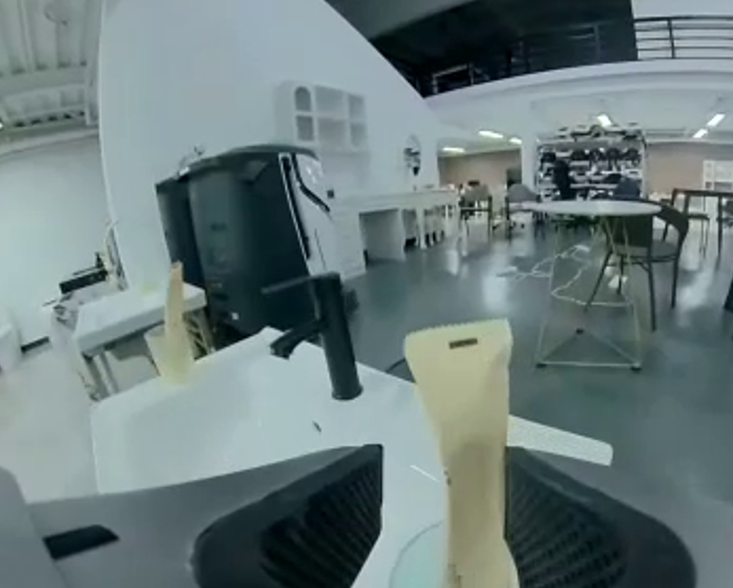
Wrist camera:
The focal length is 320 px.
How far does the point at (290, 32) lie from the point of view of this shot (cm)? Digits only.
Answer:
274
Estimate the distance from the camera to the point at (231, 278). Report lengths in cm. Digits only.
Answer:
162
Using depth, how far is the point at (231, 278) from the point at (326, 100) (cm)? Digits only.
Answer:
232
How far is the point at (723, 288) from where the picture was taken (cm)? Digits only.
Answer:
142
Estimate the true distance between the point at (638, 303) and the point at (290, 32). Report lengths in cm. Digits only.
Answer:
388
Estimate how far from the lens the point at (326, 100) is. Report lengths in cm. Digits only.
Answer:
300
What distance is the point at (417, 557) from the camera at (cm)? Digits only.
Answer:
22
